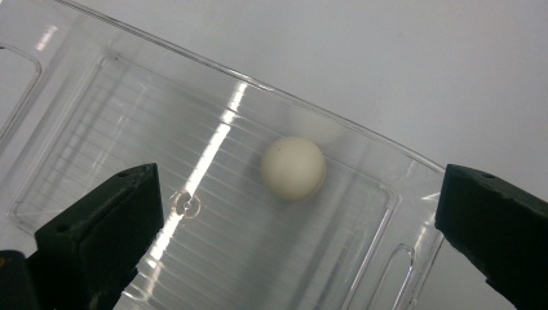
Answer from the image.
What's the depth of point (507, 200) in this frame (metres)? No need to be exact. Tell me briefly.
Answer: From where the picture was taken, point (507, 200) is about 0.07m away.
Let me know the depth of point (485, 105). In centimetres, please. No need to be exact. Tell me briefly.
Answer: Seen from the camera, point (485, 105) lies at a depth of 20cm.
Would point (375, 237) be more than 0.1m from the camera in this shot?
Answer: yes
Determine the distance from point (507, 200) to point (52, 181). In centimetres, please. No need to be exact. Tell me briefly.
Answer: distance from point (507, 200) to point (52, 181) is roughly 28cm
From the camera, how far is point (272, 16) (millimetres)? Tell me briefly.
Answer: Point (272, 16) sits 224mm from the camera.
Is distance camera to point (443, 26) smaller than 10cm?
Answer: no
